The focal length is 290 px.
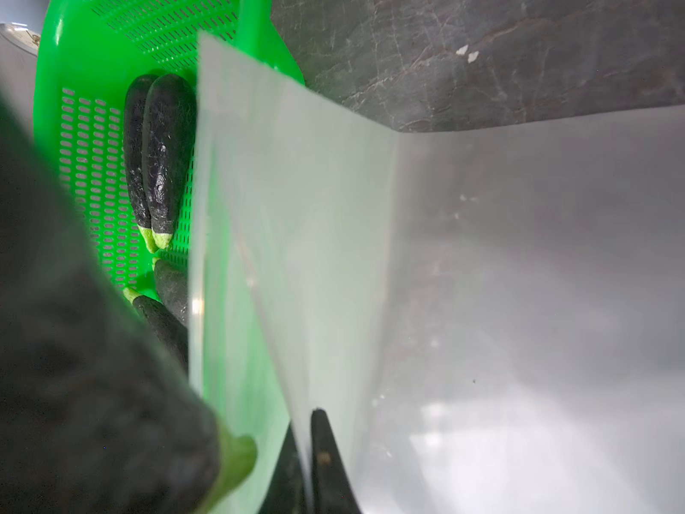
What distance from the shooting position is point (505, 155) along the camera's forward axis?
16.5cm

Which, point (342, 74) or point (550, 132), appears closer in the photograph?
point (550, 132)

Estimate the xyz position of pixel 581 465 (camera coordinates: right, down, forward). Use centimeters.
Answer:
(11.5, 9.5, 15.3)

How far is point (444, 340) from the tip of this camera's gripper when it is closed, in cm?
11.1

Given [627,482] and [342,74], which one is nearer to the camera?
[627,482]

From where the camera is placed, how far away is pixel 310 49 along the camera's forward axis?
214 millimetres

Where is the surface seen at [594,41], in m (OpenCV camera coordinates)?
(0.117, -0.094, 0.148)

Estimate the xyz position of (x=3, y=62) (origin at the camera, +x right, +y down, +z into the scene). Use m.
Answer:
(-0.574, -0.307, 0.428)

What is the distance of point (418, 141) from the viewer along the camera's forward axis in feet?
0.60

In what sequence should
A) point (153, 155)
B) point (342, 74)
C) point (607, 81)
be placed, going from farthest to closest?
point (153, 155) → point (342, 74) → point (607, 81)

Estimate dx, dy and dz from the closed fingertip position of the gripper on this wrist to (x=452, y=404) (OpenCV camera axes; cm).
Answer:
(7.4, 3.2, 8.6)

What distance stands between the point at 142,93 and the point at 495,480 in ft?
1.24

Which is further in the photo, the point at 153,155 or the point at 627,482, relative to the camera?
the point at 153,155

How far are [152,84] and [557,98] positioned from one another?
11.38 inches

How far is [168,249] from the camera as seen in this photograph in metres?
0.29

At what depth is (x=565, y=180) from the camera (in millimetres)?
154

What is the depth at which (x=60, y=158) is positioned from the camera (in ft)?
0.79

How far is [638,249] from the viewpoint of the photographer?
0.472 feet

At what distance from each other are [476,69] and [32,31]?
47.7cm

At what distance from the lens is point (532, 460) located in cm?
16.2

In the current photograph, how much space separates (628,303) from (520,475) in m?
0.10

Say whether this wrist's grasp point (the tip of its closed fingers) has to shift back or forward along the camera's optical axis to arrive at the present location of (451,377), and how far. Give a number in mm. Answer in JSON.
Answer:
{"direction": "forward", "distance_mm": 85}

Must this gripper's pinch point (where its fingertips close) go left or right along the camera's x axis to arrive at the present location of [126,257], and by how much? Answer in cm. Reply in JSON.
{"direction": "left", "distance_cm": 22.8}

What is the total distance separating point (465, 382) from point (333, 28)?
236mm

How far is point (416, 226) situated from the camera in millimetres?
186

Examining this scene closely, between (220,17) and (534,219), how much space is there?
0.751 feet

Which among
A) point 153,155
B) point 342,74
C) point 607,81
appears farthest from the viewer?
point 153,155
